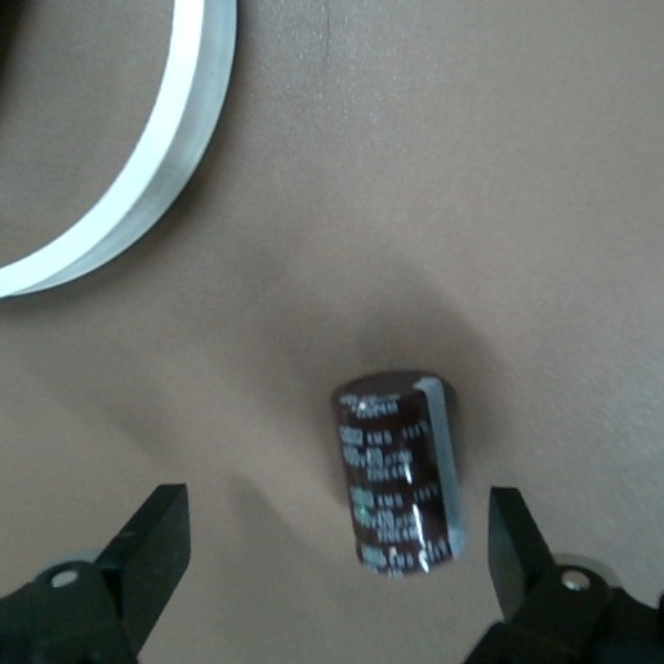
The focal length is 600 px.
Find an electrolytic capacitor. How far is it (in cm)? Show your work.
Position in the image: (397, 471)
Edges: (385, 372), (412, 572)
Size in pixels = sqrt((412 - 385)^2 + (572 - 372)^2) = 202 px
Physical size: about 5.2 cm
Depth = focal length * physical size / size in pixels = 600 * 5.2 / 202 = 15.4 cm
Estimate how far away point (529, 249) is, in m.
0.163
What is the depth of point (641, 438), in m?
0.168
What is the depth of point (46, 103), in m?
0.169
